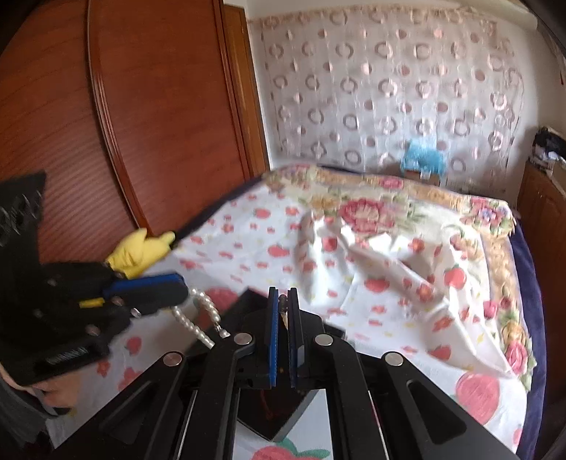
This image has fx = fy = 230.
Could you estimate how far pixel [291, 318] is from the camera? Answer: 9.4 cm
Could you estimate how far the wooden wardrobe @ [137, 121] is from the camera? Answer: 67.6 cm
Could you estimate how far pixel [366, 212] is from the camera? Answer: 96.1 cm
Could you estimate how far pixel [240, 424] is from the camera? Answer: 16.9 cm
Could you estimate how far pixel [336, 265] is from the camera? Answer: 71.9 cm
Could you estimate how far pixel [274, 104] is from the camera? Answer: 193.3 cm
